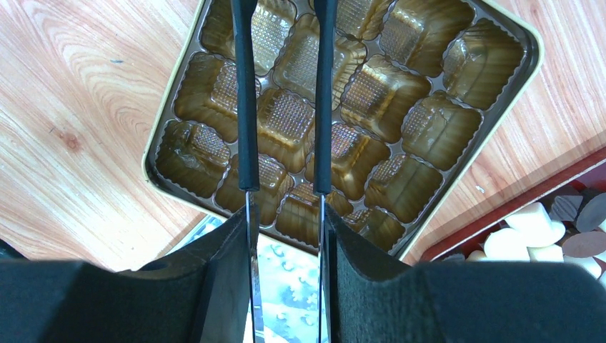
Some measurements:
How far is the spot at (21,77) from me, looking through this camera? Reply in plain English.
About 218 mm from the camera.
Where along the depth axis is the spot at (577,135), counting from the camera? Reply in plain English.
About 243 mm from the camera.
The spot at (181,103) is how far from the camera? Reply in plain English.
About 184 mm.
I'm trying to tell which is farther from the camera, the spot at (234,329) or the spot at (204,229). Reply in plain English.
The spot at (204,229) lies farther out.
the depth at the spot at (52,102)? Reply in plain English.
That's 224 mm.
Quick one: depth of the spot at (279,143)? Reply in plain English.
The spot at (279,143) sits about 221 mm away.
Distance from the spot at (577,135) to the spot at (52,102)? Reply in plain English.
Roughly 405 mm.
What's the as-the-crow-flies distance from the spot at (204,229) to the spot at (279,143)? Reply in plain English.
Estimated: 104 mm.
